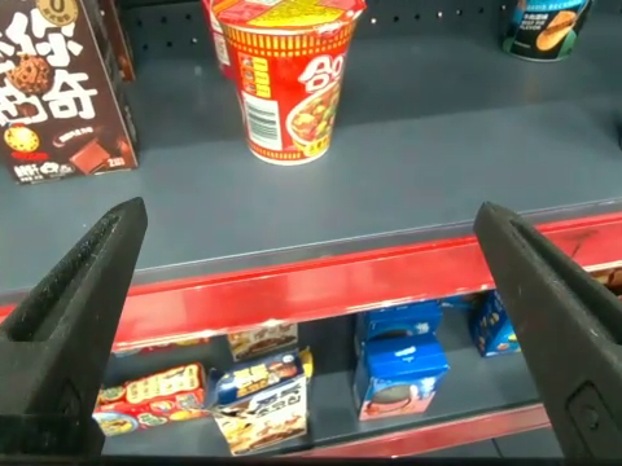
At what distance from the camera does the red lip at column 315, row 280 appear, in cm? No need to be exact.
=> 25 centimetres or so.
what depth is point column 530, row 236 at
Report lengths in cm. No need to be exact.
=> The camera is 11 centimetres from point column 530, row 236.
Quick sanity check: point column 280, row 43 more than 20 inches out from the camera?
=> no
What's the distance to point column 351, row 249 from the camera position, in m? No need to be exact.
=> Estimated at 0.26 metres.
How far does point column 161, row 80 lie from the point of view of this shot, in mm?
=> 383 millimetres.
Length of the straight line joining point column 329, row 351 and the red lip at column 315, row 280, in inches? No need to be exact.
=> I'd say 15 inches.
